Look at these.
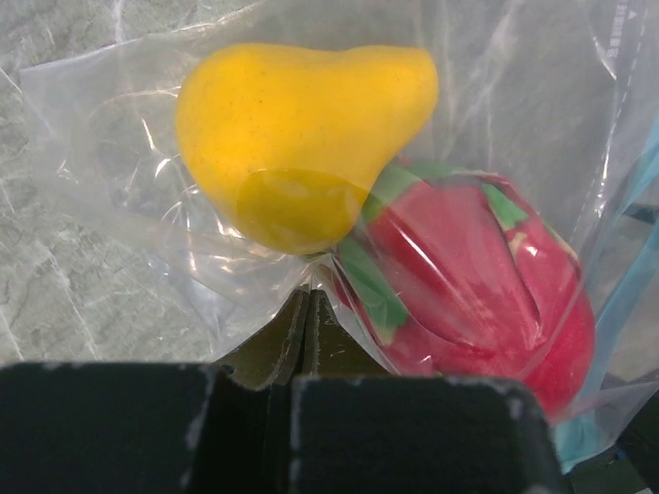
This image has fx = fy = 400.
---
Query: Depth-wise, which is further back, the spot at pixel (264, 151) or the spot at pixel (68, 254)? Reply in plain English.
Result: Depth comparison of the spot at pixel (264, 151) and the spot at pixel (68, 254): the farther is the spot at pixel (68, 254).
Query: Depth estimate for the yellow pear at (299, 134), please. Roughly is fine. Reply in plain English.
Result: In camera coordinates, the yellow pear at (299, 134) has a depth of 121 mm.
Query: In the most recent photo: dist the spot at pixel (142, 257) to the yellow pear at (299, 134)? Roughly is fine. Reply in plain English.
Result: The distance separating the spot at pixel (142, 257) and the yellow pear at (299, 134) is roughly 126 mm.
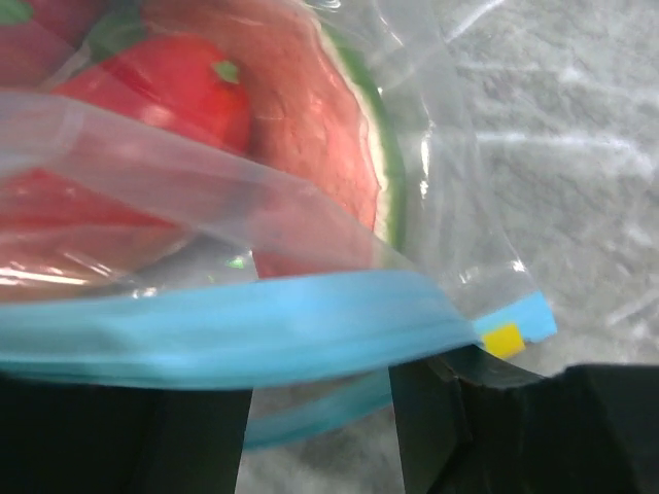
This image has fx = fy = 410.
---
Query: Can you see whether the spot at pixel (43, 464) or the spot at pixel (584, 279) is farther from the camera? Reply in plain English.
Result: Of the spot at pixel (43, 464) and the spot at pixel (584, 279), the one farther from the camera is the spot at pixel (584, 279).
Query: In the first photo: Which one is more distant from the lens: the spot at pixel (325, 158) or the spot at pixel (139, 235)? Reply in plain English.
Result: When the spot at pixel (325, 158) and the spot at pixel (139, 235) are compared by camera distance, the farther is the spot at pixel (139, 235).
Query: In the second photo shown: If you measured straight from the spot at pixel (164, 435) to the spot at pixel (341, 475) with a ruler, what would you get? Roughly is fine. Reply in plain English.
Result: The spot at pixel (164, 435) and the spot at pixel (341, 475) are 114 mm apart.
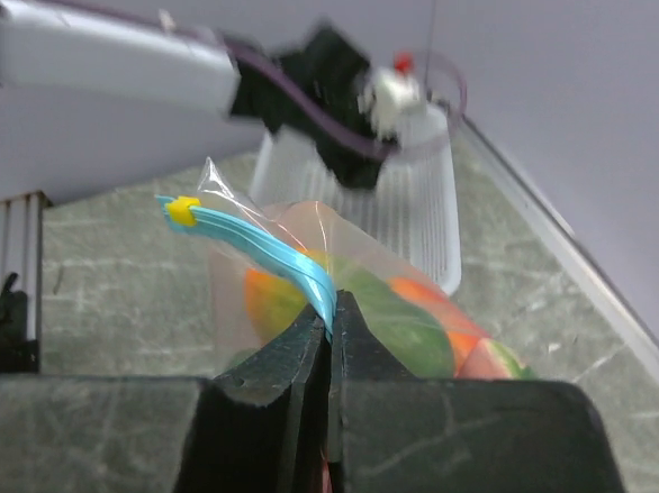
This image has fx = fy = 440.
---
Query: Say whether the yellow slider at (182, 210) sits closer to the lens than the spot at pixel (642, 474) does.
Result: yep
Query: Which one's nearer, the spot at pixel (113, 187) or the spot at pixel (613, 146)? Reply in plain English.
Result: For the spot at pixel (113, 187) versus the spot at pixel (613, 146), closer to the camera is the spot at pixel (613, 146).
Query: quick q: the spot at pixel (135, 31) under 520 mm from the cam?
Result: yep
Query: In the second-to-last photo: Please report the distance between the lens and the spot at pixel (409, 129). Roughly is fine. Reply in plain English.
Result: The spot at pixel (409, 129) appears at a camera distance of 161 mm.
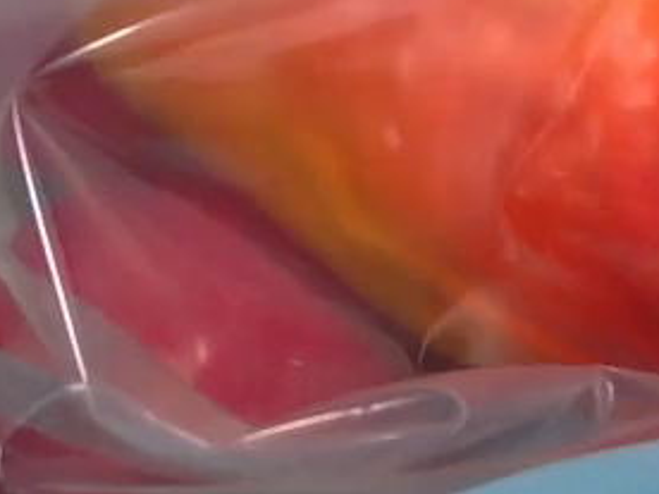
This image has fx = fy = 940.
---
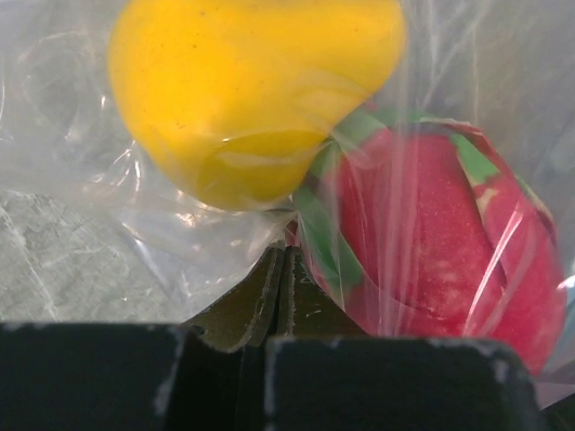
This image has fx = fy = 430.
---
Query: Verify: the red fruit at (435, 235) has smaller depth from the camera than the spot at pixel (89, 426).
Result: nope
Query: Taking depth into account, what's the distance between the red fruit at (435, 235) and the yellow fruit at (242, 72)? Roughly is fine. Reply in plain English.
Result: As the crow flies, the red fruit at (435, 235) to the yellow fruit at (242, 72) is 87 mm.
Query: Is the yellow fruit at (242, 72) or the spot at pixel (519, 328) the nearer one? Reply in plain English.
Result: In the depth comparison of the yellow fruit at (242, 72) and the spot at pixel (519, 328), the closer one is the yellow fruit at (242, 72).
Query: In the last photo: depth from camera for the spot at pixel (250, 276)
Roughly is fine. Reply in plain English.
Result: The distance between the lens and the spot at pixel (250, 276) is 112 mm.
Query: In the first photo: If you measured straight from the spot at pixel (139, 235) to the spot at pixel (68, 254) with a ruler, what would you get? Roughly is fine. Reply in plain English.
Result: The spot at pixel (139, 235) and the spot at pixel (68, 254) are 37 mm apart.
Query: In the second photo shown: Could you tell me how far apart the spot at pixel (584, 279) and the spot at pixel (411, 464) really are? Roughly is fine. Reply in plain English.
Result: The estimated distance from the spot at pixel (411, 464) to the spot at pixel (584, 279) is 111 mm.
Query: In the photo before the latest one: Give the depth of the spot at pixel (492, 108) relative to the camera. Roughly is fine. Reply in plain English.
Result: The spot at pixel (492, 108) appears at a camera distance of 173 mm.
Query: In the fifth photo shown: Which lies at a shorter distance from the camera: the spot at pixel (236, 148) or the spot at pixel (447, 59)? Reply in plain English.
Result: Between the spot at pixel (236, 148) and the spot at pixel (447, 59), the lens is nearest to the spot at pixel (236, 148).
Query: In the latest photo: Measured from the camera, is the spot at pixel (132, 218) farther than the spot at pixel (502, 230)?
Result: yep
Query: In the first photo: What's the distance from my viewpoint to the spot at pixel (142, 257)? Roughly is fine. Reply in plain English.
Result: The distance from the camera to the spot at pixel (142, 257) comes out to 204 mm.
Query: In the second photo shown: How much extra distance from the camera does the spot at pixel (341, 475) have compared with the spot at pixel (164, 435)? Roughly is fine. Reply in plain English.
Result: Compared with the spot at pixel (164, 435), the spot at pixel (341, 475) is farther from the lens by 92 mm.
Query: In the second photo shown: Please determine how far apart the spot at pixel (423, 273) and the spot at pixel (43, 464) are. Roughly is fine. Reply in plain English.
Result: The Euclidean distance from the spot at pixel (423, 273) to the spot at pixel (43, 464) measures 133 mm.
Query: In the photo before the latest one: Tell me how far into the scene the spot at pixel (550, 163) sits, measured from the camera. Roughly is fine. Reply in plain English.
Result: The distance from the camera to the spot at pixel (550, 163) comes out to 172 mm.
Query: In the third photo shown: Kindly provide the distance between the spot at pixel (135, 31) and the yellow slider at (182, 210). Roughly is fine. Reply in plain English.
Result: The spot at pixel (135, 31) and the yellow slider at (182, 210) sit about 271 mm from each other.
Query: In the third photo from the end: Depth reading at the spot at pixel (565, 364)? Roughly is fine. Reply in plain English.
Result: The spot at pixel (565, 364) lies at roughly 535 mm from the camera.
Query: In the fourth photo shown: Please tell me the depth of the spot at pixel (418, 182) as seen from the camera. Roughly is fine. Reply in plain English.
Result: The spot at pixel (418, 182) appears at a camera distance of 170 mm.
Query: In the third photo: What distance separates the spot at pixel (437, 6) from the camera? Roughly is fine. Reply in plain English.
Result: The spot at pixel (437, 6) is at a depth of 751 mm.
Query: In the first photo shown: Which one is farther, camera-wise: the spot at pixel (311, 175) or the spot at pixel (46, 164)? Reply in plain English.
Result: Checking the spot at pixel (311, 175) against the spot at pixel (46, 164), the farther from the camera turns out to be the spot at pixel (46, 164).
